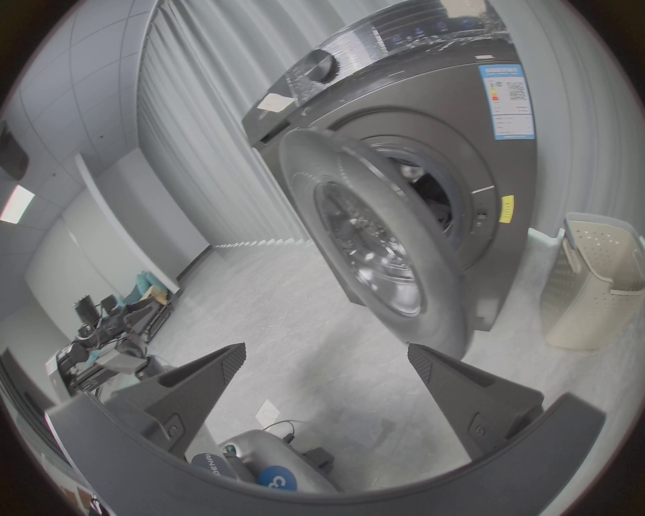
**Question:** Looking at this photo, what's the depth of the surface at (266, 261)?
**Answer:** 64.3 in

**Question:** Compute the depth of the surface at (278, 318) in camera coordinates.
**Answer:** 38.8 in

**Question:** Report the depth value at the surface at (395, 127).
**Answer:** 9.2 in

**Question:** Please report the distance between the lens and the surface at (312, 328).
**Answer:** 32.4 in

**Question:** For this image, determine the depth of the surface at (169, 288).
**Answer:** 82.3 in

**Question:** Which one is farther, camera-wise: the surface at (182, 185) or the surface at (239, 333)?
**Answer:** the surface at (182, 185)

